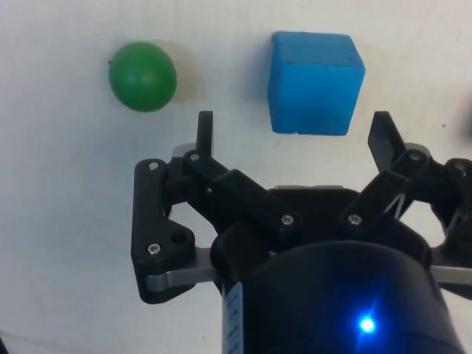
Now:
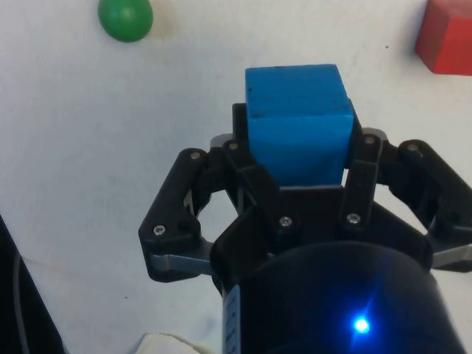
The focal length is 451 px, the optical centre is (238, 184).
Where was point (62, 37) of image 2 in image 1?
[58, 92]
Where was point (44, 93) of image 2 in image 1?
[30, 152]
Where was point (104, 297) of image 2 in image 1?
out of view
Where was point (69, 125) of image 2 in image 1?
[59, 188]
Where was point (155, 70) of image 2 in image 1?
[169, 134]
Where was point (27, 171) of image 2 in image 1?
[3, 233]
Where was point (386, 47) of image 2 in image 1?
[443, 125]
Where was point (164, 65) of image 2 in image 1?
[181, 130]
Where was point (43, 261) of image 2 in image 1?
[16, 325]
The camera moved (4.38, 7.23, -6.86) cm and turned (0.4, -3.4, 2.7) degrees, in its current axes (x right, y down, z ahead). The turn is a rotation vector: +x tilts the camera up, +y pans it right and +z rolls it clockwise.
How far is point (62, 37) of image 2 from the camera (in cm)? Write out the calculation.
Same point in image 1: (58, 92)
Lens distortion: small
Without the rotation = (58, 92) rotated by (-0.4, 3.4, -2.7) degrees = (85, 105)
Shift in y = 105 - 37 = 68 px
Pixels from centre = 105 - 184 = -79 px
Depth = (focal length * move down - pixels from centre * move ahead) / shift = (451 * 7.23 - (-79) * (-6.86)) / 68 = (3260.73 - 541.94) / 68 = 2718.79 / 68 = 40.0 cm
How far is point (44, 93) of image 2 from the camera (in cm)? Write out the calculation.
Same point in image 1: (30, 152)
Lens distortion: small
Without the rotation = (30, 152) rotated by (-0.4, 3.4, -2.7) degrees = (61, 165)
Shift in y = 165 - 93 = 72 px
Pixels from centre = 165 - 184 = -19 px
Depth = (focal length * move down - pixels from centre * move ahead) / shift = (451 * 7.23 - (-19) * (-6.86)) / 72 = (3260.73 - 130.34) / 72 = 3130.39 / 72 = 43.5 cm
